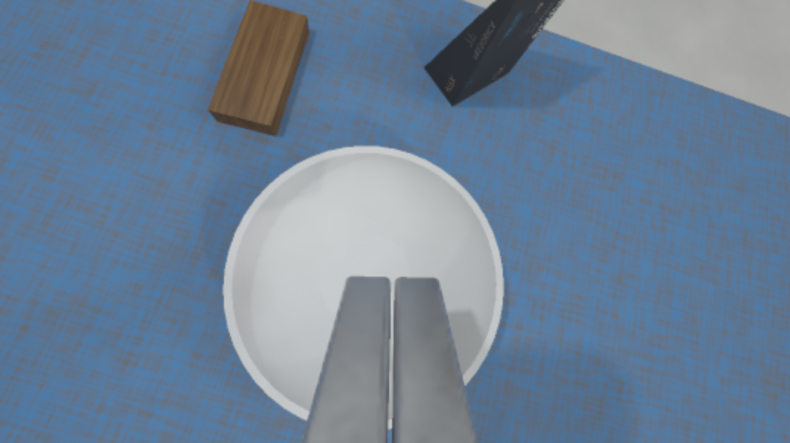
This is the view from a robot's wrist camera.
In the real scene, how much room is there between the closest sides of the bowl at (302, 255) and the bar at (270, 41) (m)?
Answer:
0.039 m
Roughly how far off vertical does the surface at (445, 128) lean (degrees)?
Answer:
90 deg
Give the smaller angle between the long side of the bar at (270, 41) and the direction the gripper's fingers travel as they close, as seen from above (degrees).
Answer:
78 deg
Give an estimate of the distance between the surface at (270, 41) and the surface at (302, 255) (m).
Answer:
0.125 m
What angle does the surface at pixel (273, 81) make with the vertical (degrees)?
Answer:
90 deg
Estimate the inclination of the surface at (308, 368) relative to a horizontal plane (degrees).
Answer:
43 deg
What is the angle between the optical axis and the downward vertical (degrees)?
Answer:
12 deg
